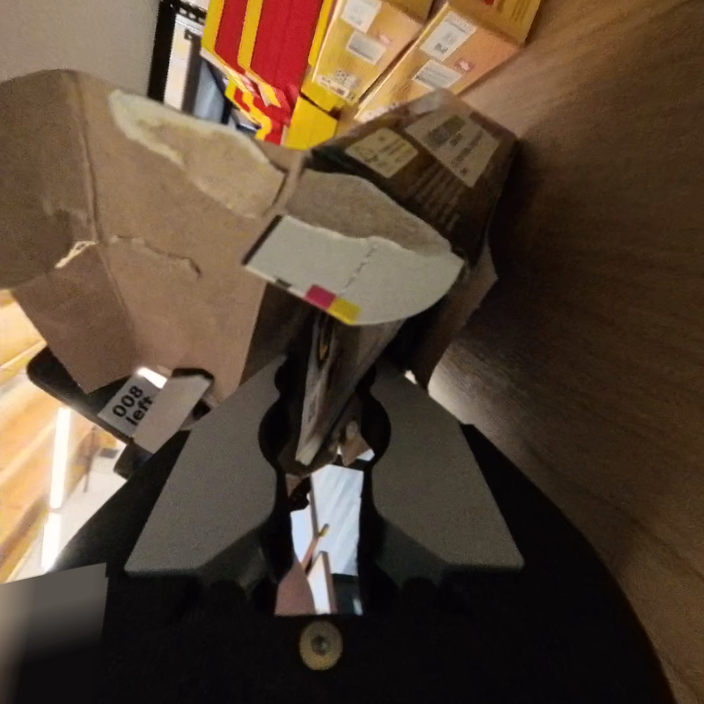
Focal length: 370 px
> How far from the camera would you say pixel x=576, y=339 is (millimeters)?
roughly 124 millimetres
> Pixel x=693, y=190 from pixel x=181, y=387, distance (millimeters)?
roughly 169 millimetres
> is pixel x=308, y=207 more distant from the lens than pixel x=46, y=18
Answer yes or no.
no
> Give me the range from the camera to pixel x=318, y=598. (in millimeters)
roughly 1355 millimetres
> Depth reading at pixel x=693, y=190 (millimeters)?
roughly 108 millimetres
